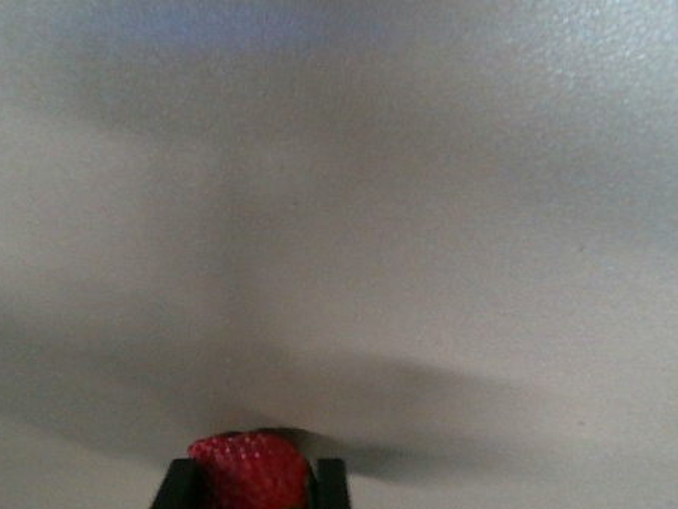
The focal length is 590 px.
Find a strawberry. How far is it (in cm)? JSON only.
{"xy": [260, 485], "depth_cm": 14.4}
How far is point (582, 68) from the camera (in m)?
0.112
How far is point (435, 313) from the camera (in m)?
0.139
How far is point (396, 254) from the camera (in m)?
0.134
